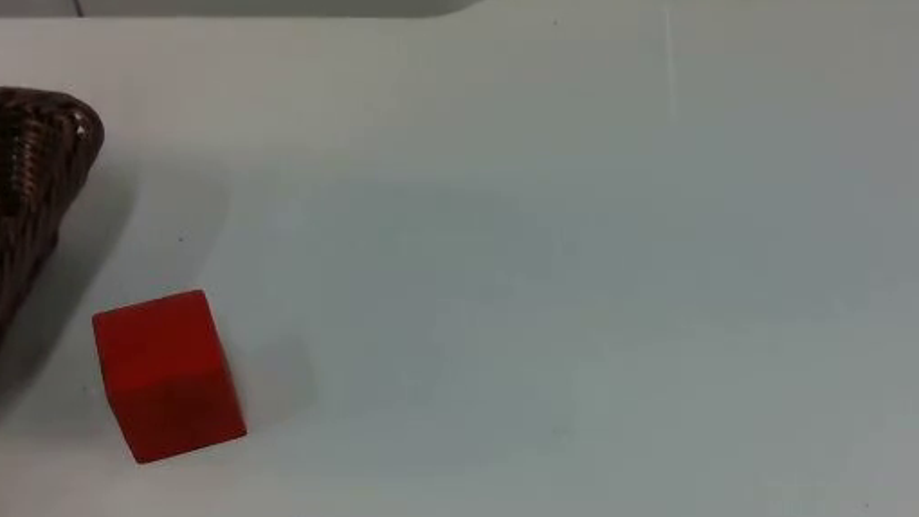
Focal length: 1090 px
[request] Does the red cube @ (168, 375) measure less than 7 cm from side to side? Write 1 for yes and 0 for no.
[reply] 1
